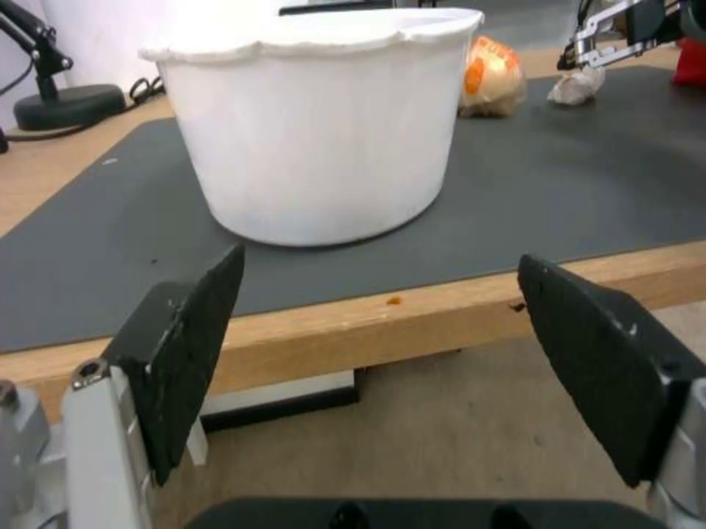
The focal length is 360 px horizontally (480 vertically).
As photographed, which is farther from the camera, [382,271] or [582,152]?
[582,152]

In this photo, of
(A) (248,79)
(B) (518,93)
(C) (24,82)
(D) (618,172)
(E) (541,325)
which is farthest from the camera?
(C) (24,82)

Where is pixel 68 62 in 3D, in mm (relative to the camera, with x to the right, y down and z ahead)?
(-442, -240, 553)

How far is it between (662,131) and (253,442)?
1.08 meters

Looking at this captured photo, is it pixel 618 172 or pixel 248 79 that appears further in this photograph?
pixel 618 172

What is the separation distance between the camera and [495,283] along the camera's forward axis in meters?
0.19

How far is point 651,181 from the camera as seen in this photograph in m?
0.27

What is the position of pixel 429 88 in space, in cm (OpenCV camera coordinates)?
(4.3, -7.4, 19.8)

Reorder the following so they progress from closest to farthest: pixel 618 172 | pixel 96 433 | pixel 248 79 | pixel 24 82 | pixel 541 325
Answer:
pixel 96 433, pixel 541 325, pixel 248 79, pixel 618 172, pixel 24 82

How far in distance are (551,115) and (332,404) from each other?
925 mm

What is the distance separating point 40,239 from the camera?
0.868 ft

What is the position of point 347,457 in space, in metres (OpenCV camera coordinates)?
(-0.011, 0.411, 1.023)

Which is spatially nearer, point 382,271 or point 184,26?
point 382,271

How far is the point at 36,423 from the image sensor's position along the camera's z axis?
0.253 feet

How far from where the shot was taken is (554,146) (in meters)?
0.34

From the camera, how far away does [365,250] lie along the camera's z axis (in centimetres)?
22.2

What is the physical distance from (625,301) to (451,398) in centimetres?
112.5

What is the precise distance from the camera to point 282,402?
114.6 centimetres

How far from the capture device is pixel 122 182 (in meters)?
0.34

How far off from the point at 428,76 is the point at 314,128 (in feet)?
0.22

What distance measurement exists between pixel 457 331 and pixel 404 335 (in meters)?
0.03

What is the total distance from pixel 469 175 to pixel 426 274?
0.13m

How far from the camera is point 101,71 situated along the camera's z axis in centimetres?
70.2
